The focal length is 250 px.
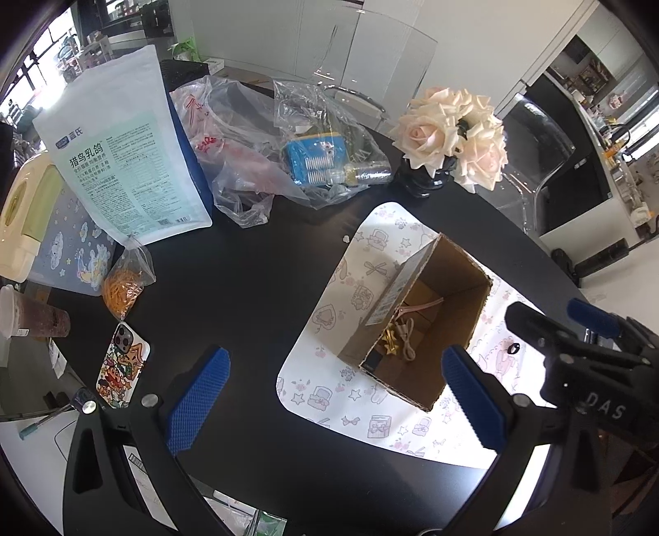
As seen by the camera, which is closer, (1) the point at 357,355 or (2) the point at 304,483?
(1) the point at 357,355

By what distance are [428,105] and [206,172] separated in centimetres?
32.2

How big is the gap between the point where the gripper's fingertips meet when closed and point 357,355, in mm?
159

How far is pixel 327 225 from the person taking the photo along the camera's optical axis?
0.422 metres

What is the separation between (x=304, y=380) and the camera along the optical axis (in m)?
0.354

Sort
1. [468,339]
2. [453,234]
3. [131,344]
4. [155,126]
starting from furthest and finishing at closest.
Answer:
[453,234], [131,344], [468,339], [155,126]

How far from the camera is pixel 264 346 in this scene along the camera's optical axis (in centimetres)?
35.7

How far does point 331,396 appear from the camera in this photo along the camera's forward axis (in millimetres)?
354

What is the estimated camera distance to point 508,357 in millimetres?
423

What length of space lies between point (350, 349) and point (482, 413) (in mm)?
262

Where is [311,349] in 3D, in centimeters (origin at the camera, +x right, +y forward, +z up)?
(-3.8, 36.8, -11.6)

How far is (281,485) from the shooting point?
0.979ft

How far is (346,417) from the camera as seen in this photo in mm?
349

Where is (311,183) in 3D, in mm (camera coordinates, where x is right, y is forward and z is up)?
(-42, 421, 156)

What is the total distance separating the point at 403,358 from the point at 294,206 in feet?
1.019

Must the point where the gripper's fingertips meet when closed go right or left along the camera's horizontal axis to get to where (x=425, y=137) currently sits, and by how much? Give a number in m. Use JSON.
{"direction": "right", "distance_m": 0.108}

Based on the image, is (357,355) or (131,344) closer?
(357,355)

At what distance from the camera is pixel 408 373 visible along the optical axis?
1.154 feet

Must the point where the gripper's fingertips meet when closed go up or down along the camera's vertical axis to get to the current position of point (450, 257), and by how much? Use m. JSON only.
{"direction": "up", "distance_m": 0.055}

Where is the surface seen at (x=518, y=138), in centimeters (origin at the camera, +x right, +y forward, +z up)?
(189.8, 183.8, 139.5)

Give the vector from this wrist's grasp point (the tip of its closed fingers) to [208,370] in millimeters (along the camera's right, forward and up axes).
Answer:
(-52, -42, -6)

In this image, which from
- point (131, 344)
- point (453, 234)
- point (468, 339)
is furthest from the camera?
point (453, 234)

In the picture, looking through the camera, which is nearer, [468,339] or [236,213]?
[468,339]

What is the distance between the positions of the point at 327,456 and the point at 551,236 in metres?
2.135

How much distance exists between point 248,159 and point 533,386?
2.420ft

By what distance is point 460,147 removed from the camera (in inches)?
10.07

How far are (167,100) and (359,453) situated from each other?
0.546m
